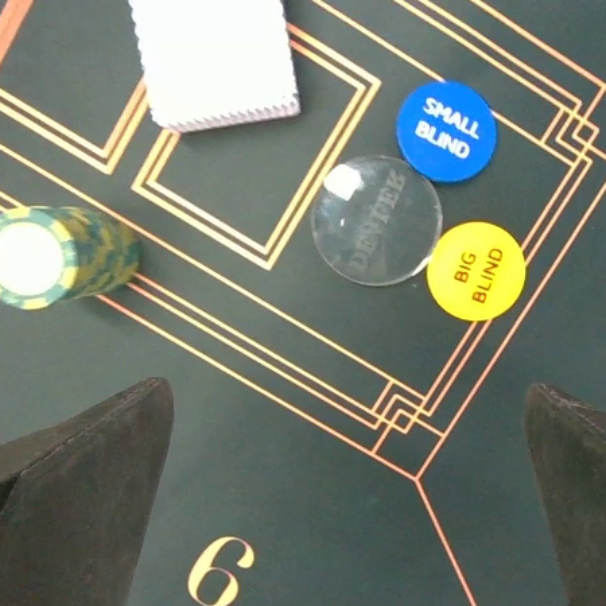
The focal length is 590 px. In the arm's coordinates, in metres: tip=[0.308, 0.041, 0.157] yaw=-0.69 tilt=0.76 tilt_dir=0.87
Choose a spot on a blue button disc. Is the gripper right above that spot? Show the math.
Blue button disc: pixel (447, 124)
Where the gripper would land: (347, 325)
Offset right in the image ≈ 0.048 m
Offset up in the image ≈ 0.098 m
Image right, in the arm's axes = (cos(yaw), sin(yaw)) = (cos(-0.69), sin(-0.69)) = (0.771, -0.637)
Image up, in the arm's axes = (-sin(yaw), cos(yaw)) = (0.637, 0.771)
Move = offset right * image right + offset up * image up = 0.048 * (0.771, -0.637) + 0.098 * (0.637, 0.771) = (0.099, 0.045) m
Target = tip + move = (0.308, 0.041) + (0.099, 0.045) = (0.407, 0.086) m
Distance to move = sqrt(0.099^2 + 0.045^2) = 0.109 m
Lined up (within 0.02 m)? 0.109 >= 0.02, so no
